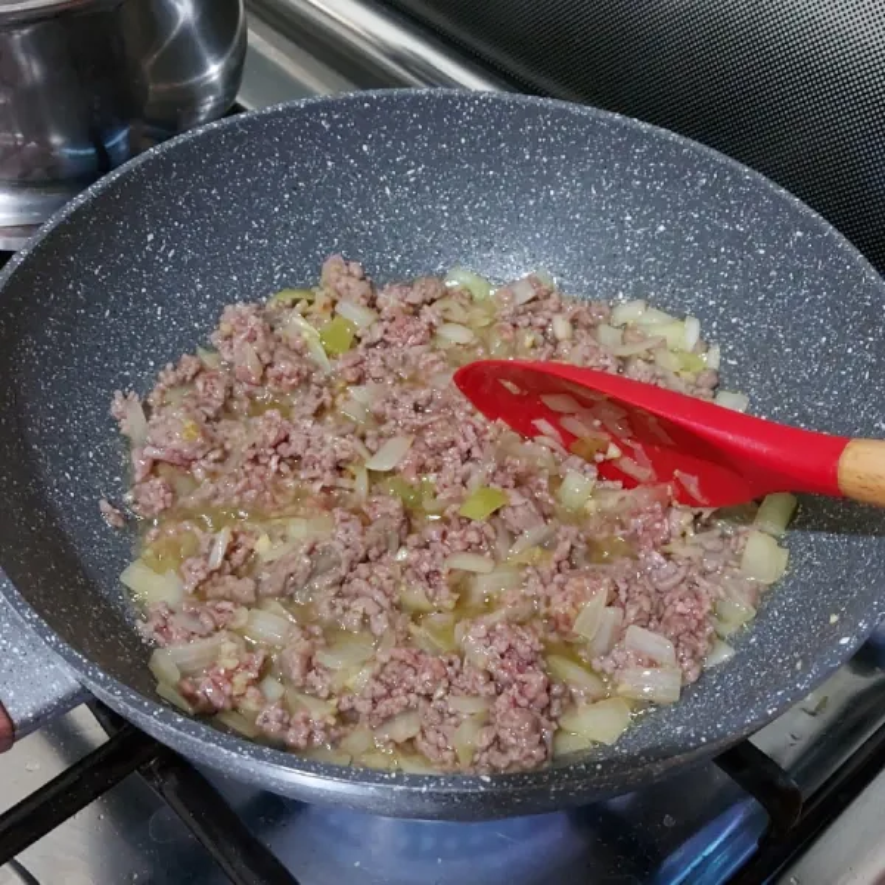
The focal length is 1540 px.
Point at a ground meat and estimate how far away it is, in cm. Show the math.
Position in the image: (406, 525)
Edge pixels: (132, 455), (755, 601)
Apparent size = √((755 − 132)² + (601 − 455)²) = 640 px
Physical size ≈ 19.6 cm
Depth = focal length × physical size ÷ apparent size = 1540 × 19.6 ÷ 640 = 47.2 cm
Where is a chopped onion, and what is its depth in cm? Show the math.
Position in the image: (598, 720)
Edge pixels: (559, 724), (629, 717)
Apparent size = √((629 − 559)² + (724 − 717)²) = 70 px
Physical size ≈ 2.0 cm
Depth = focal length × physical size ÷ apparent size = 1540 × 2.0 ÷ 70 = 44.0 cm
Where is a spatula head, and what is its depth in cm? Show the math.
Position in the image: (632, 428)
Edge pixels: (455, 375), (794, 484)
Apparent size = √((794 − 455)² + (484 − 375)²) = 356 px
Physical size ≈ 10.8 cm
Depth = focal length × physical size ÷ apparent size = 1540 × 10.8 ÷ 356 = 46.7 cm
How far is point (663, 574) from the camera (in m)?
0.46
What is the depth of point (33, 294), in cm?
46.3
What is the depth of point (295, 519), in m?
0.48
